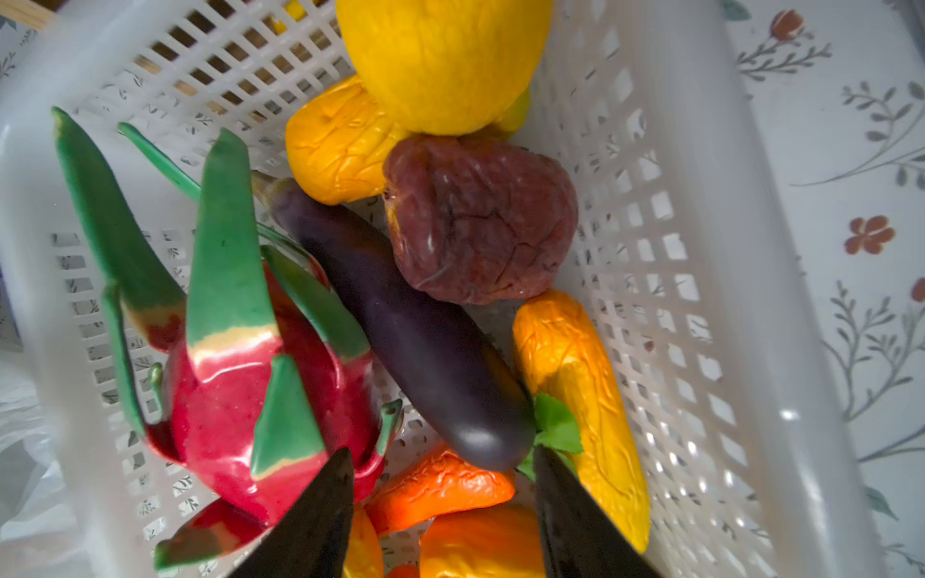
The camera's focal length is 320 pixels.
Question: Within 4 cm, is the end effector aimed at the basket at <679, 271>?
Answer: No

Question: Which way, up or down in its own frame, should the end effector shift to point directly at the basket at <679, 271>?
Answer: up

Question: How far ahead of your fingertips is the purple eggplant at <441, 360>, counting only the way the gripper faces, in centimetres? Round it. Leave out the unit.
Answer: 5

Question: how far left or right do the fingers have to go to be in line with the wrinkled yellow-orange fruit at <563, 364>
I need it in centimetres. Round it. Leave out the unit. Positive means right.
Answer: 5

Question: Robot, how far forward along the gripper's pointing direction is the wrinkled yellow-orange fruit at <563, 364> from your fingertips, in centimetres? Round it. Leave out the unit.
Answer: 4

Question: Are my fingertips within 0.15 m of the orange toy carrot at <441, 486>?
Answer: Yes

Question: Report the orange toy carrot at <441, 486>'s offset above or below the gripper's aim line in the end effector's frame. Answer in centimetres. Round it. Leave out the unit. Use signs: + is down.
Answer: 8

